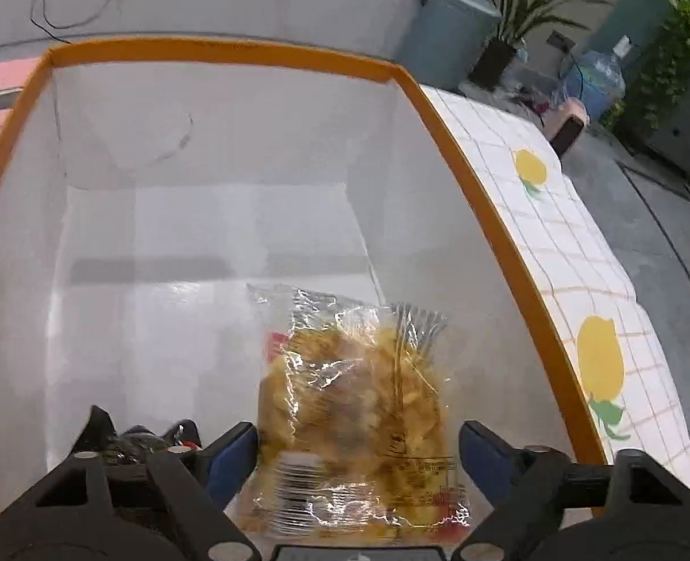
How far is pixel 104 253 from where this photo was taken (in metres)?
0.23

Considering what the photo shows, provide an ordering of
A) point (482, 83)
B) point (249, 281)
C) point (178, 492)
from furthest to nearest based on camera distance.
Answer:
1. point (482, 83)
2. point (249, 281)
3. point (178, 492)

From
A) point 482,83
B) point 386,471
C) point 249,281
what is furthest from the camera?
point 482,83

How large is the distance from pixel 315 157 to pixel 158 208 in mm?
110

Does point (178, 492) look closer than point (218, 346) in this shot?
Yes

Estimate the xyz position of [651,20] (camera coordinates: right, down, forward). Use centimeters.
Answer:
(158.3, -145.6, 154.2)

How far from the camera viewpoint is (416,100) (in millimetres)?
238

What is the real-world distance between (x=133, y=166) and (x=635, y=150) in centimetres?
273.0

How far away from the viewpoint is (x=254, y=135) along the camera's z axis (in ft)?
0.85

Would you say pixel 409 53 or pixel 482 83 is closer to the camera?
pixel 409 53

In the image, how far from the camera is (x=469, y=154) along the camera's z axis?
0.42 metres

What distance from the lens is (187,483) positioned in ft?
0.25

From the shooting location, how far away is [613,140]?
6.862ft

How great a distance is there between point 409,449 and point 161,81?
0.719 feet

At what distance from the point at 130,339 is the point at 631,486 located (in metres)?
0.22

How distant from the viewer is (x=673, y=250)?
1593 millimetres

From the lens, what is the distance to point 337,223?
0.978 ft

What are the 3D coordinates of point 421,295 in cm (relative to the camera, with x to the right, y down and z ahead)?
(4.3, 0.8, 24.0)

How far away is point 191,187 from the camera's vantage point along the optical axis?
274 mm

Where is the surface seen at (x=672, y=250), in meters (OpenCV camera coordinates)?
(1.522, -0.191, 1.593)

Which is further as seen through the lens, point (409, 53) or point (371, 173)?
point (409, 53)

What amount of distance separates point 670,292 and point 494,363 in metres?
1.69

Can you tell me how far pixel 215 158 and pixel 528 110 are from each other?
1836 millimetres
